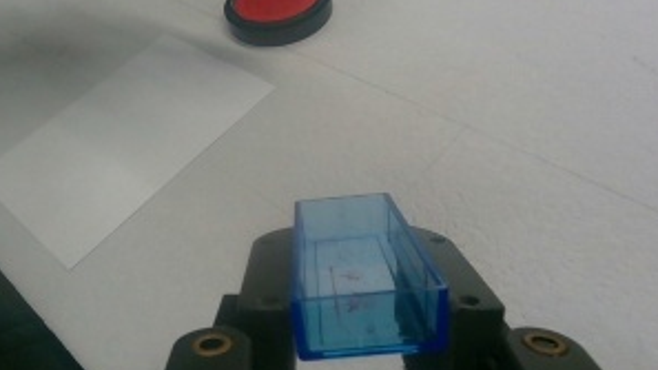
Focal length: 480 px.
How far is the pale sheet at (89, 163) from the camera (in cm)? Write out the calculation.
Actual span ≈ 14.4 cm
Endpoints: (23, 223), (208, 57)
Span in pixels = sqrt((208 - 23)^2 + (223 - 57)^2) = 249 px
Distance from the camera = focal length * actual span / span in pixels = 480 * 14.4 / 249 = 27.8 cm
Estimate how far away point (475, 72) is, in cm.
25.7
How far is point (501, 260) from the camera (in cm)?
19.6
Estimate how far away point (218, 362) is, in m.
0.068
